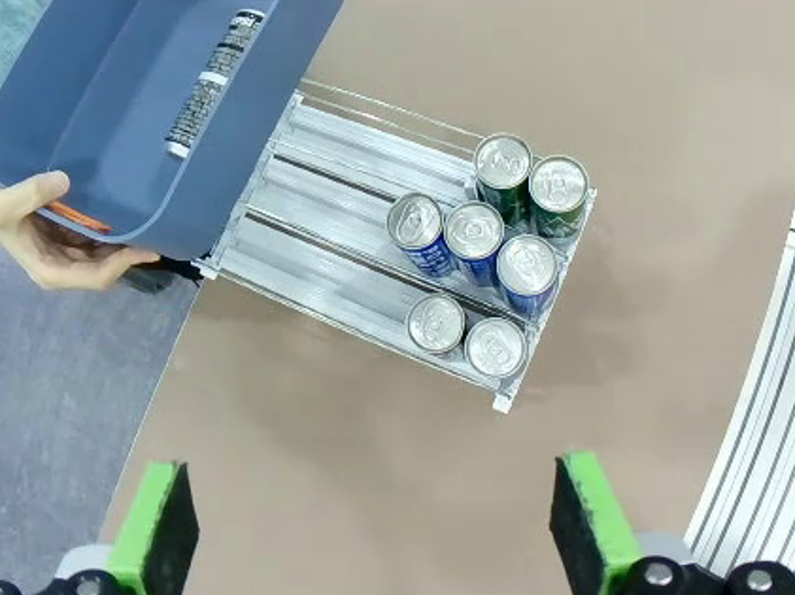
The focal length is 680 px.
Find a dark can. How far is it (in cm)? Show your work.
Pixel: (416, 216)
Endpoints: (395, 242), (443, 230)
Size in the image = sqrt((443 - 395)^2 + (242 - 230)^2) = 49 px
Actual size: about 4.2 cm
Depth = focal length * actual size / size in the image = 680 * 4.2 / 49 = 58.3 cm
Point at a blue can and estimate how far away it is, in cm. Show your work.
Pixel: (525, 257)
Endpoints: (499, 275), (556, 275)
Size in the image = 556 - 499 = 57 px
Actual size: about 4.7 cm
Depth = focal length * actual size / size in the image = 680 * 4.7 / 57 = 56.1 cm
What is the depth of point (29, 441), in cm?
179.1
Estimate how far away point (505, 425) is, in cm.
66.7
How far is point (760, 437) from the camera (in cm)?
71.3
